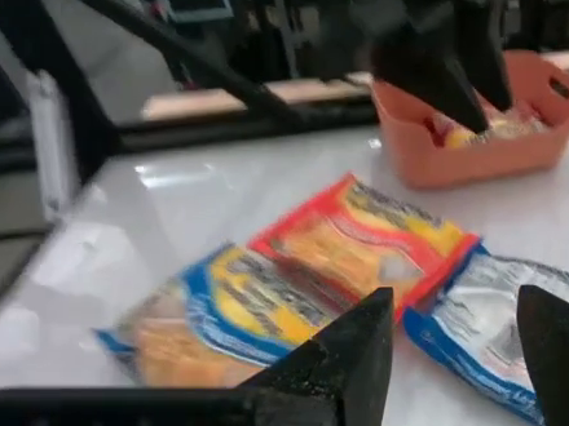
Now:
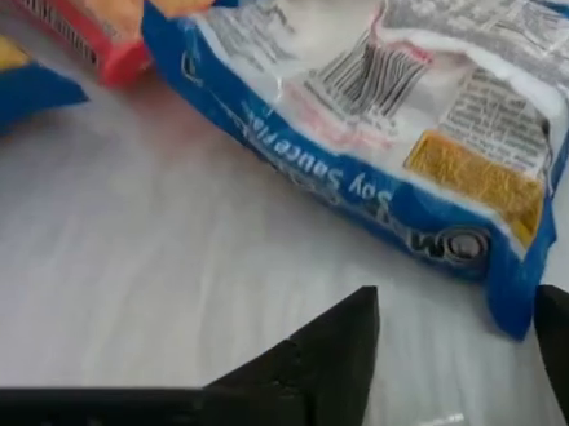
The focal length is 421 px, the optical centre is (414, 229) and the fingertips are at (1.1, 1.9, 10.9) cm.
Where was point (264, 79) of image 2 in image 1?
[469, 346]
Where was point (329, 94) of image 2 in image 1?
[497, 351]
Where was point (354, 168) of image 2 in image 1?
[515, 388]
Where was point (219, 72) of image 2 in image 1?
[447, 341]
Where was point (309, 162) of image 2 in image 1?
[494, 385]
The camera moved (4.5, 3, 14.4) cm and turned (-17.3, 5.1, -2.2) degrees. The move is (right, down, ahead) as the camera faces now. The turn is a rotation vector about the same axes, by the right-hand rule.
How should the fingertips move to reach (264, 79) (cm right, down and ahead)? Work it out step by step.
Same point in image 1: (469, 346)
Lens distortion: small
Corrected for the turn = (469, 346) rotated by (17.3, -5.1, 2.2) degrees = (428, 217)
Shift in x = 428 − 264 = 164 px
Pixels from centre = 428 − 414 = 14 px
Depth = (focal length × move right − pixels from centre × move ahead) / shift = (421 × 4.5 − 14 × 14.4) / 164 = (1894.5 − 201.6) / 164 = 1692.9 / 164 = 10.3 cm
Right of the camera = (x − centre x) × depth / focal length = (264 − 414) × 10.3 / 421 = -3.7 cm
Down from the camera = (y − centre y) × depth / focal length = (79 − 229) × 10.3 / 421 = -3.7 cm
Offset = (right, down, depth) − fingertips = (-3.7, -3.7, 10.3) − (1.1, 1.9, 10.9) = (-4.8, -5.6, -0.6) cm
Between the fingers? no
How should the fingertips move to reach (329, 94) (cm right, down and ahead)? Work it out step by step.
Same point in image 1: (497, 351)
Lens distortion: small
Corrected for the turn = (497, 351) rotated by (17.3, -5.1, 2.2) degrees = (454, 222)
Shift in y = 222 − 94 = 128 px
Pixels from centre = 222 − 229 = -7 px
Depth = (focal length × move down − pixels from centre × move ahead) / shift = (421 × 3 − (-7) × 14.4) / 128 = (1263 − (-100.8)) / 128 = 1363.8 / 128 = 10.7 cm
Right of the camera = (x − centre x) × depth / focal length = (329 − 414) × 10.7 / 421 = -2.2 cm
Down from the camera = (y − centre y) × depth / focal length = (94 − 229) × 10.7 / 421 = -3.4 cm
Offset = (right, down, depth) − fingertips = (-2.2, -3.4, 10.7) − (1.1, 1.9, 10.9) = (-3.3, -5.3, -0.2) cm
Between the fingers? no
